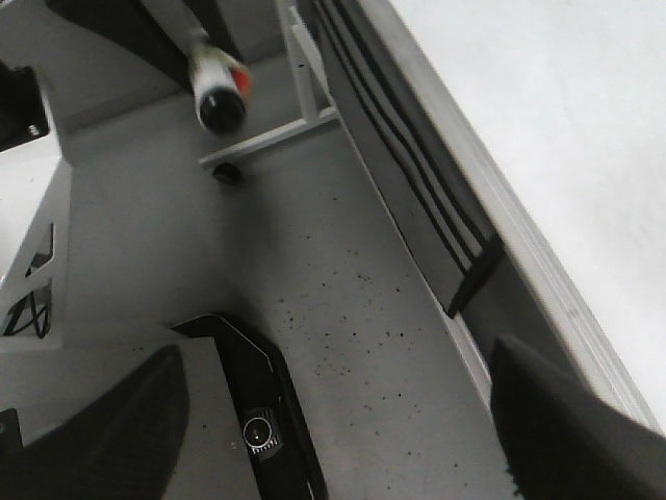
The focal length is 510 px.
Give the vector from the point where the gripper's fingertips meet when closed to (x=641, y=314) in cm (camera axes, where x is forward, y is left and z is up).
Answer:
(12.6, -14.3, -0.4)

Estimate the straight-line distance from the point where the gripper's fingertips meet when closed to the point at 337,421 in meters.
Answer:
0.975

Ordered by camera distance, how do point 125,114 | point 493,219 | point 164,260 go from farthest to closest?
point 125,114 → point 164,260 → point 493,219

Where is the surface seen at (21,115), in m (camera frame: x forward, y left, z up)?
(0.445, 0.274, 0.107)

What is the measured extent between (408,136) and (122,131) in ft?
3.442

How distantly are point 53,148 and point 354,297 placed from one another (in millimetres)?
756

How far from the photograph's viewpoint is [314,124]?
1.217m

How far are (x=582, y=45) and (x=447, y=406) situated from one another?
894 millimetres

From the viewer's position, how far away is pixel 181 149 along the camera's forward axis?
129.3cm

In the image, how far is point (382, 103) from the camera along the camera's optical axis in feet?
1.735

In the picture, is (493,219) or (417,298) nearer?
(493,219)

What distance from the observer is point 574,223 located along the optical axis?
0.866ft

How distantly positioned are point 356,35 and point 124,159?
0.961 m

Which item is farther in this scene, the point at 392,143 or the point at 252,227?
the point at 252,227

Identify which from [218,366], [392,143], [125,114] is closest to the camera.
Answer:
[392,143]

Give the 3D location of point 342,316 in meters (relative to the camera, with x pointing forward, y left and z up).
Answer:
(1.111, -0.012, -0.168)

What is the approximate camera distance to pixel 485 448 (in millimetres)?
999

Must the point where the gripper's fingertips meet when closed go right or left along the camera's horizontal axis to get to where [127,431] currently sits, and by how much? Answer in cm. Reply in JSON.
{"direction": "left", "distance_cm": 3.4}

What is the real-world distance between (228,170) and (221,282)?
27.5 cm

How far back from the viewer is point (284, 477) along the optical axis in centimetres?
88.0

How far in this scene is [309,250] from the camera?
1.173 metres

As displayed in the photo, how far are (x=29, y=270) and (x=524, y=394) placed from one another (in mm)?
518

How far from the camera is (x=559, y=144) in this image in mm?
268

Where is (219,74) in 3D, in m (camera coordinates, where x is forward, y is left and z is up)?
(0.196, 0.045, 0.063)

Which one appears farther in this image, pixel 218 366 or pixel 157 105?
pixel 157 105

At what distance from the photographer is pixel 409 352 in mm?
1073

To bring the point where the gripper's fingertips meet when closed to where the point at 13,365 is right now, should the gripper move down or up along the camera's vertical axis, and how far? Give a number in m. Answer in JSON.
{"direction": "down", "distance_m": 0.090}
